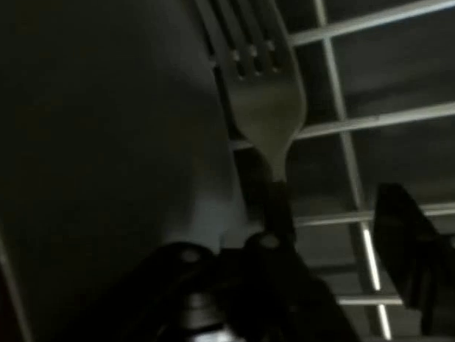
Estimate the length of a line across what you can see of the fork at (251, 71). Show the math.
Physical size ≈ 2.5 cm
Endpoints: (222, 81), (294, 57)
Size in pixels = √((294 − 222)² + (81 − 57)²) = 76 px
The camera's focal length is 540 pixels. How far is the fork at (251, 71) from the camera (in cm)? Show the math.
Depth = focal length × physical size / size in pixels = 540 × 2.5 / 76 = 17.8 cm
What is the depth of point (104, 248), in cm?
12.5
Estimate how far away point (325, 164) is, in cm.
19.6
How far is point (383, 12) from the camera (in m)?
0.168
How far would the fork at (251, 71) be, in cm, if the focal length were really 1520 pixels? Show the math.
Depth = focal length × physical size / size in pixels = 1520 × 2.5 / 76 = 50.0 cm
